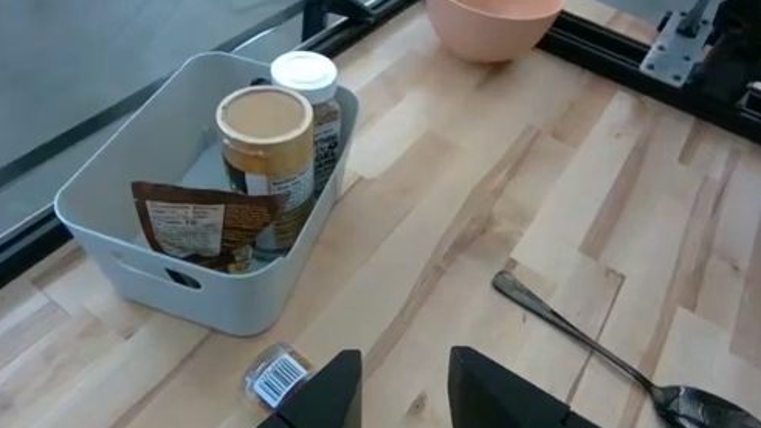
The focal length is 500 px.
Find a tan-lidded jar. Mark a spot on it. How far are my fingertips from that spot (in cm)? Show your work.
Where the fingertips would meet: pixel (407, 368), depth: about 11.0 cm
Tan-lidded jar: pixel (265, 115), depth: about 30.1 cm
Forward = object depth - fingertip depth = 30.1 - 11.0 = 19.1 cm
Right of the fingertips: about -6.7 cm
Down from the fingertips: about -11.8 cm
Distance = sqrt(forward^2 + right^2 + down^2) = sqrt(19.1^2 + (-6.7)^2 + (-11.8)^2) = 23.4 cm
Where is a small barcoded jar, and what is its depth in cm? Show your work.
Position in the image: (279, 374)
Edges: (256, 398), (297, 352)
Apparent size = sqrt((297 - 256)^2 + (398 - 352)^2) = 62 px
Real size: about 3.5 cm
Depth = focal length * real size / apparent size = 500 * 3.5 / 62 = 28.2 cm
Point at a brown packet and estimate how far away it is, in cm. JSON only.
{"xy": [203, 224], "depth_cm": 28.4}
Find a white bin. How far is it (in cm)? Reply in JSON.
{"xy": [155, 146], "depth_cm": 36.6}
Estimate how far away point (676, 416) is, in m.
0.326
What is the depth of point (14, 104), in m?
1.775
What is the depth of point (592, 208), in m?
0.451
